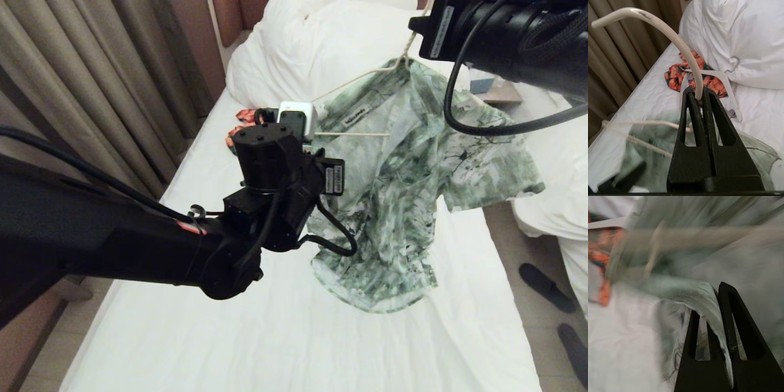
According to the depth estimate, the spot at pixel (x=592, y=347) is fifty-eight centimetres from the camera.
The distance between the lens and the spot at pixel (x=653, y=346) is fifty-nine centimetres.
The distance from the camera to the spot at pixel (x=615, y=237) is seventy-six centimetres.
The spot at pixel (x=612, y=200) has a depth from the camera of seventy-six centimetres.
